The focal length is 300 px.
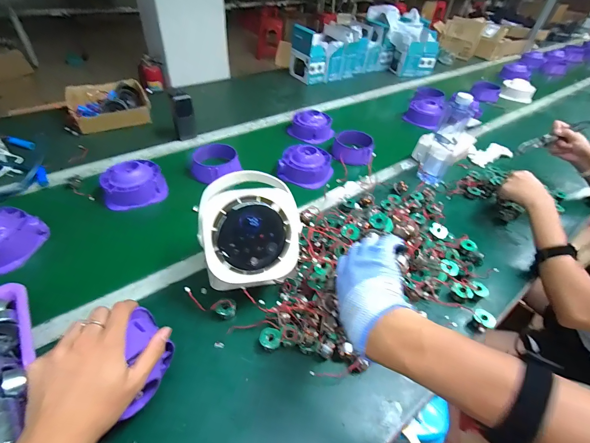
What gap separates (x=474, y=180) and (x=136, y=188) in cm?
85.9

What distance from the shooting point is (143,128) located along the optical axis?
938mm

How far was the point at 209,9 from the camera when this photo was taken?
6.753ft

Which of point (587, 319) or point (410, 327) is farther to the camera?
point (587, 319)

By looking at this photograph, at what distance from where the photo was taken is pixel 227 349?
466mm

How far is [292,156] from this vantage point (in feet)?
2.64

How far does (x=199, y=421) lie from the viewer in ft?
1.32

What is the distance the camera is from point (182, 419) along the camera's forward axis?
399 mm

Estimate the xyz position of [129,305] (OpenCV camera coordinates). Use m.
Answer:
(-0.195, 0.099, 0.353)

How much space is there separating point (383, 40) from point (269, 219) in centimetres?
131.5

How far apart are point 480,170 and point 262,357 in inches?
31.85

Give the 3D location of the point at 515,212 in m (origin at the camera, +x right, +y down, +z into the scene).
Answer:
(0.539, -0.023, 0.732)

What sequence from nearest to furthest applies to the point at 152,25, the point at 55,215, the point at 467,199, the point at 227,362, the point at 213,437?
the point at 213,437, the point at 227,362, the point at 55,215, the point at 467,199, the point at 152,25

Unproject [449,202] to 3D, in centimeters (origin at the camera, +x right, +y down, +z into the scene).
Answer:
(40.0, -5.0, 77.8)

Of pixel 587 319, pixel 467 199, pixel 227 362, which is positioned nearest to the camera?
pixel 227 362

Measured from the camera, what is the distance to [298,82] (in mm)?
1330

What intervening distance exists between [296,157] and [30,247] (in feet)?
1.98

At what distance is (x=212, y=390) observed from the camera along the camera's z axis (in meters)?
0.42

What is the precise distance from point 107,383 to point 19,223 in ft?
1.53

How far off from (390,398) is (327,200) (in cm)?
43.3

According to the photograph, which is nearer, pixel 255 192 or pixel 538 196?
pixel 255 192

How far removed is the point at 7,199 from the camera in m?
0.66

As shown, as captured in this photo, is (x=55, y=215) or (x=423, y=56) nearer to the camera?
(x=55, y=215)
